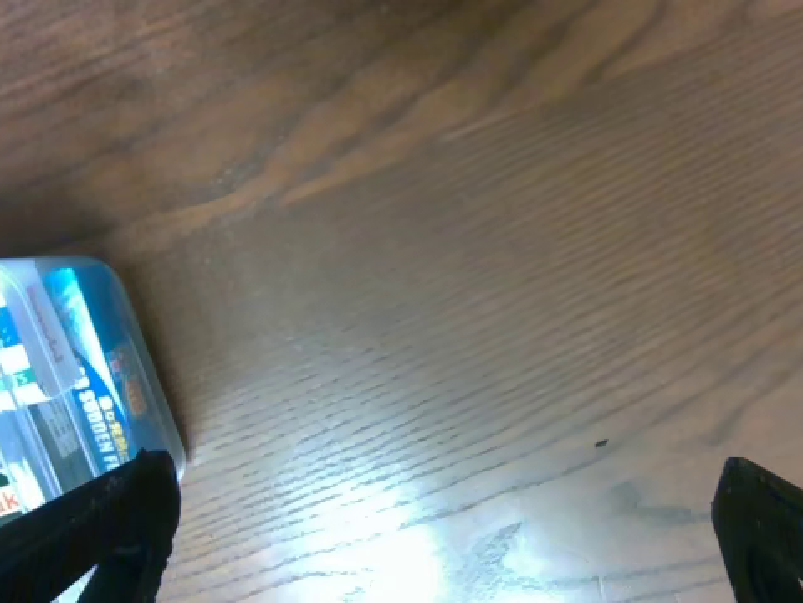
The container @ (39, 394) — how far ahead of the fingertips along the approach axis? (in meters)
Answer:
0.089 meters
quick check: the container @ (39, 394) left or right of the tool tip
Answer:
Left
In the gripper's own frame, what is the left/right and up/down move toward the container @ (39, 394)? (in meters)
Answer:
0.147 meters to the left, then 0.040 meters down
